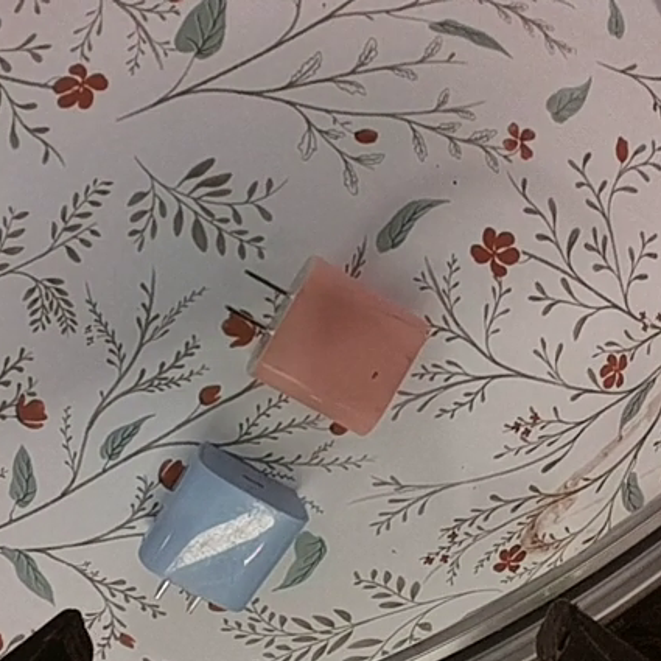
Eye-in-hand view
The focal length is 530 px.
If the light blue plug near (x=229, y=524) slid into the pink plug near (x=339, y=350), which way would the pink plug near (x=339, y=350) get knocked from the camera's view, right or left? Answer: right
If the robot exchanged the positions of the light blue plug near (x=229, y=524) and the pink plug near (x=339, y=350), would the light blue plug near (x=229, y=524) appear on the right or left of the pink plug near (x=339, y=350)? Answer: right
